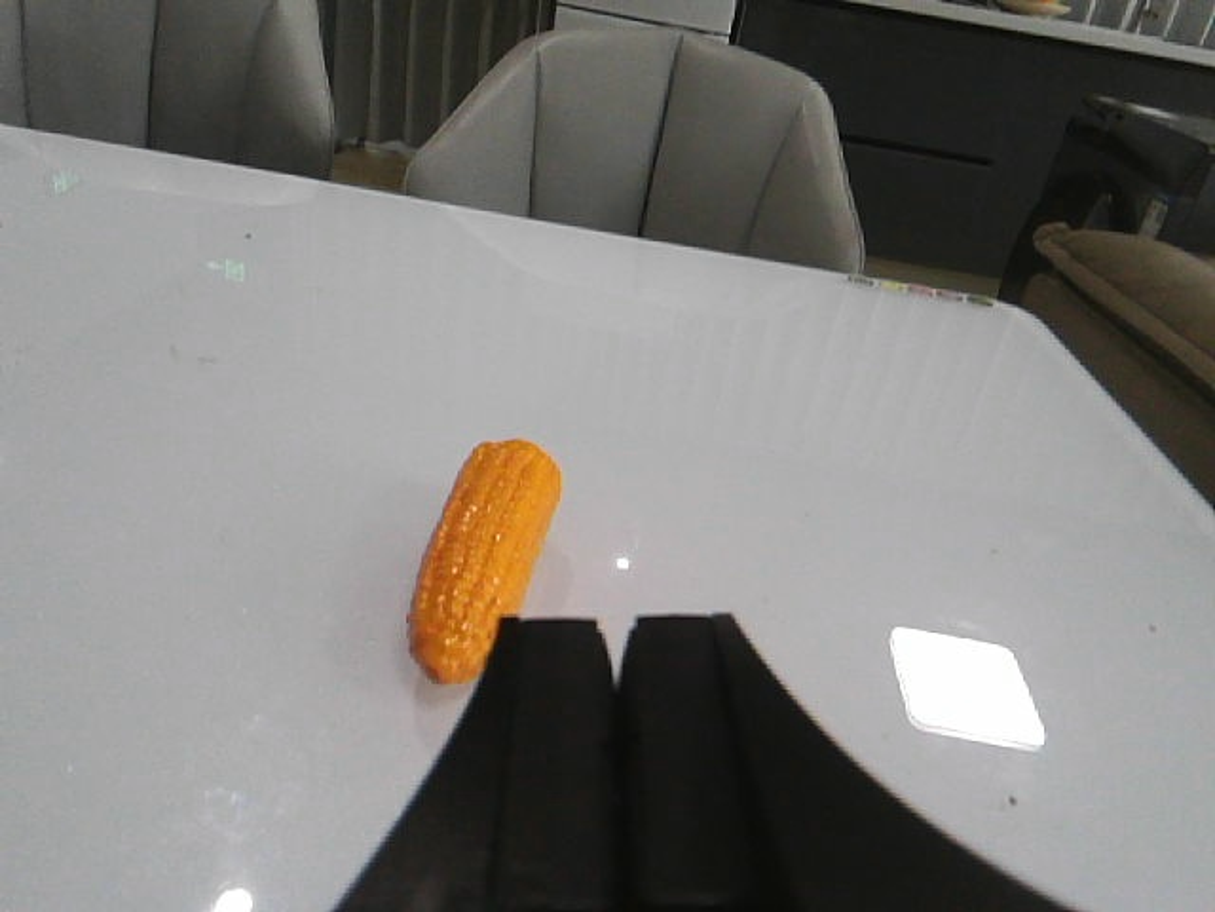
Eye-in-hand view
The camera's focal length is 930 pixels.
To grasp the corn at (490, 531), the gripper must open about 4 cm.
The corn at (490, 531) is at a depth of 37 cm.
